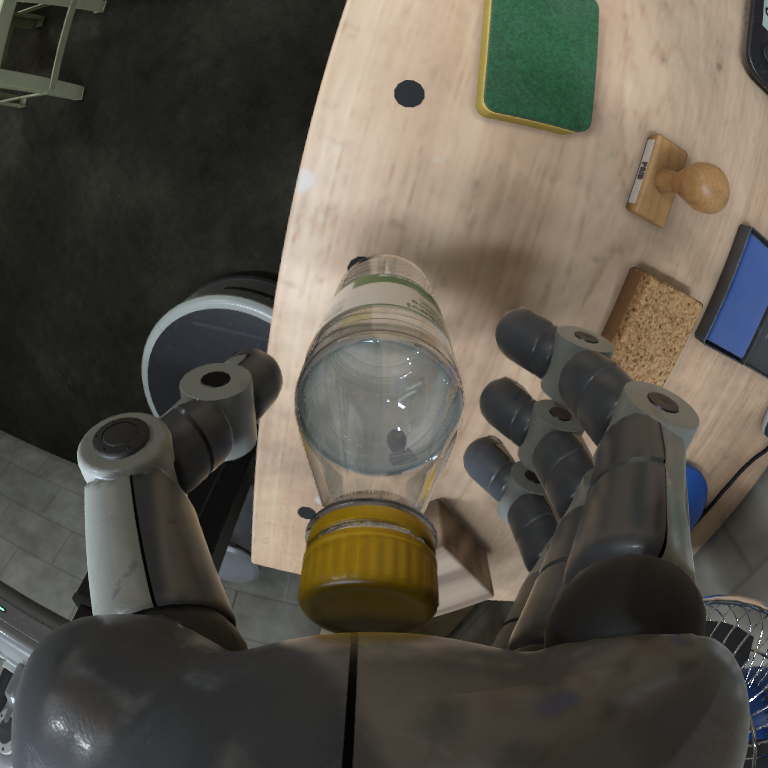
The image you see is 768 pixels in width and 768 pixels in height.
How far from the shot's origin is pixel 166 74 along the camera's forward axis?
80.2 cm

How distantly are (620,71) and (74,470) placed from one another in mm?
2285

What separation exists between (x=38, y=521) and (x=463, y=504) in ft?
6.266

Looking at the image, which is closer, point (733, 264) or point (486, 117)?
point (486, 117)

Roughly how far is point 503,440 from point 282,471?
0.195 m

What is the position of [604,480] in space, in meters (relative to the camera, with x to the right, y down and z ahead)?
(0.042, 0.018, 0.066)

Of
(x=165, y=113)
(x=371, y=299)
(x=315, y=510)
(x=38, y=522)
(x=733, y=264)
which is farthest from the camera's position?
(x=38, y=522)

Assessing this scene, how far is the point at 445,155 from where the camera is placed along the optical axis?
216 mm

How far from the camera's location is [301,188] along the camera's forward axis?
228 millimetres

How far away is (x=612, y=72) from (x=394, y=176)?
0.171 m

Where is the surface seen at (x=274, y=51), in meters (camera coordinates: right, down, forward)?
(-0.300, -0.912, 0.797)

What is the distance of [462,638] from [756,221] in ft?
4.366

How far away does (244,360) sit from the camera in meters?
0.141

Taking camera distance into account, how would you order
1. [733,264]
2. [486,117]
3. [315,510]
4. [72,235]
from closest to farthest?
[486,117]
[733,264]
[315,510]
[72,235]

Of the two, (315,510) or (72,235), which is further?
(72,235)

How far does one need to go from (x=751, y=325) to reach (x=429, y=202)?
0.303m

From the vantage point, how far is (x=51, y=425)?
1.465 meters

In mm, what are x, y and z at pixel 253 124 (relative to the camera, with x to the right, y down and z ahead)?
(-363, -723, 906)

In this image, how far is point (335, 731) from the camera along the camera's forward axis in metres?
0.021

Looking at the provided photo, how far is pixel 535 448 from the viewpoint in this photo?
13.0 cm

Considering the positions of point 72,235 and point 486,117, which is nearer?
point 486,117

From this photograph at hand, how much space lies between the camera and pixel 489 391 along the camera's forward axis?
15.4 cm

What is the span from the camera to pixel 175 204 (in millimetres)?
1014
